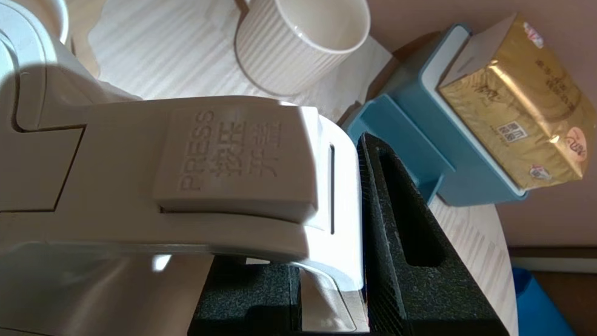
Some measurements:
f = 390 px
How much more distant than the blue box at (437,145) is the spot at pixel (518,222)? 314 millimetres.
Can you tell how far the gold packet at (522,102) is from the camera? 319 millimetres.
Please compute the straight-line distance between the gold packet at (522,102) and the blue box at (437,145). 90 millimetres.
